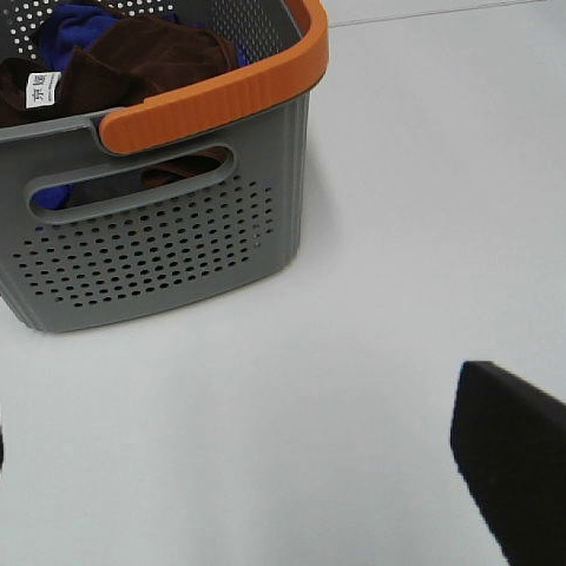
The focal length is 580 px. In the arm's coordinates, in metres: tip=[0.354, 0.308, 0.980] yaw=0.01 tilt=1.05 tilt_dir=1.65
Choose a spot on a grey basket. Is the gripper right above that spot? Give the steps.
Grey basket: pixel (155, 248)
Where the gripper would land: below the image
Error right in the image ≈ -0.061 m
Error up in the image ≈ 0.196 m
Image right, in the arm's axes = (cos(yaw), sin(yaw)) = (cos(0.01), sin(0.01)) = (1.000, 0.010)
Image up, in the arm's axes = (-sin(yaw), cos(yaw)) = (-0.010, 1.000)
Move = error right × image right + error up × image up = -0.061 × (1.000, 0.010) + 0.196 × (-0.010, 1.000) = (-0.063, 0.195) m
Goal = tip + move = (0.354, 0.308) + (-0.063, 0.195) = (0.291, 0.503) m
Distance to move = √((-0.063)² + 0.195²) = 0.205 m
Lined up (within 0.02 m)? 0.205 ≥ 0.02, so no
